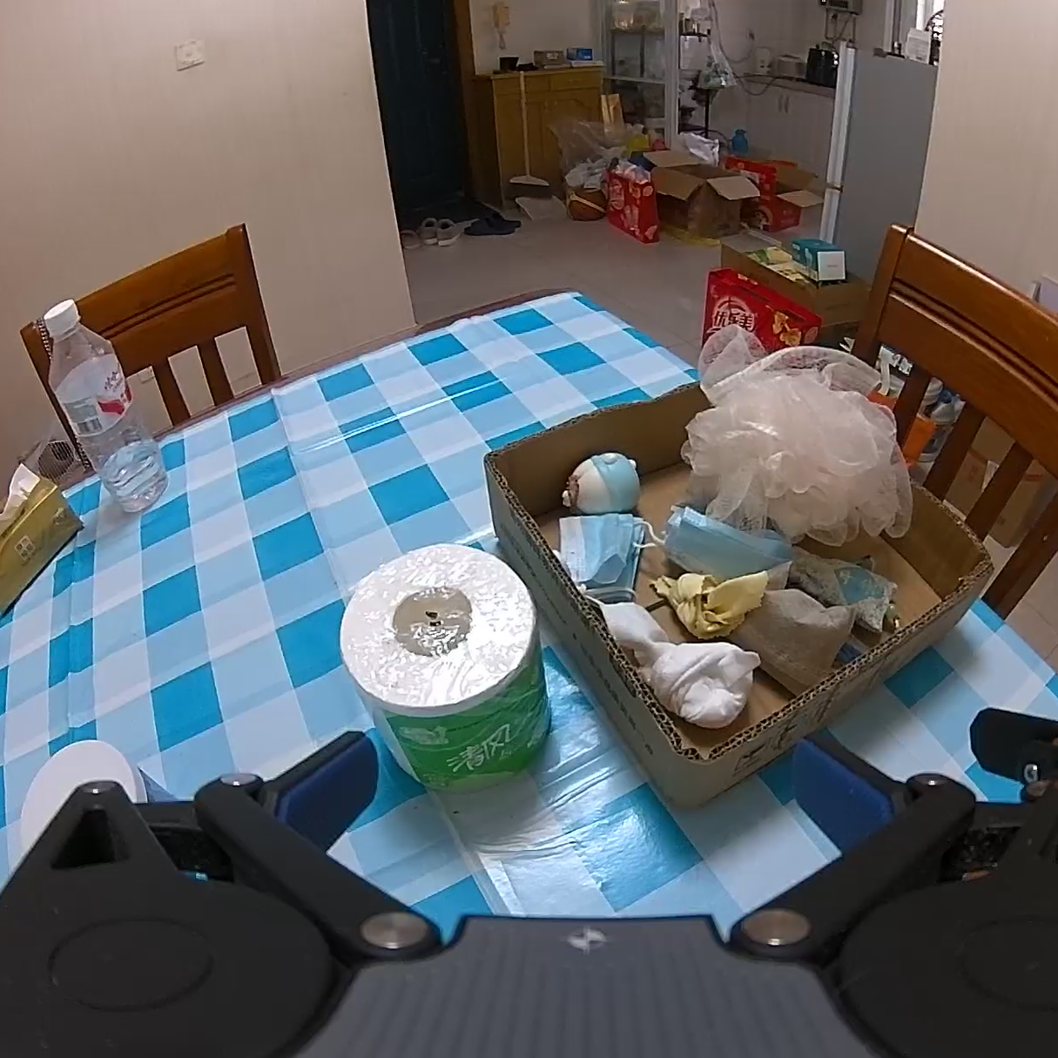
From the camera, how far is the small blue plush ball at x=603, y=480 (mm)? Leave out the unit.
435
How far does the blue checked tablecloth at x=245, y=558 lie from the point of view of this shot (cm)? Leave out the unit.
47.1
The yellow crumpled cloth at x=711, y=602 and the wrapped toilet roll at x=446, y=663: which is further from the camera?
yellow crumpled cloth
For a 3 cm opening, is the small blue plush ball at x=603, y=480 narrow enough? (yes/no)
no
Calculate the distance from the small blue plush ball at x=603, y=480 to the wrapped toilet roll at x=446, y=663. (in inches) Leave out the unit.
7.7
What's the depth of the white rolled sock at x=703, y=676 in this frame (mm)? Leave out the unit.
346
